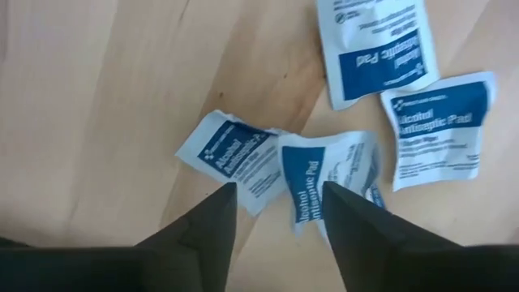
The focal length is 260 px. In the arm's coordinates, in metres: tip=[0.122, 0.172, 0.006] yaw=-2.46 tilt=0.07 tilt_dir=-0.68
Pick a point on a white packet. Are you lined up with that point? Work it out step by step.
White packet: at (375, 31)
Going straight down, the gripper lands at: (281, 182)
Error right in the picture ≈ 0.034 m
Error up in the picture ≈ 0.063 m
Picture right, in the arm's axes = (cos(yaw), sin(yaw)) = (cos(-2.46), sin(-2.46)) = (-0.777, -0.630)
Picture up, in the arm's axes = (-sin(yaw), cos(yaw)) = (0.630, -0.777)
Move = error right · picture right + error up · picture up = 0.034 · (-0.777, -0.630) + 0.063 · (0.630, -0.777) = (0.013, -0.070) m
Target = tip + move = (0.122, 0.172) + (0.013, -0.070) = (0.135, 0.102) m
Length of the move = √(0.013² + (-0.070)²) = 0.071 m
Lined up (within 0.02 m)? 0.071 ≥ 0.02, so no
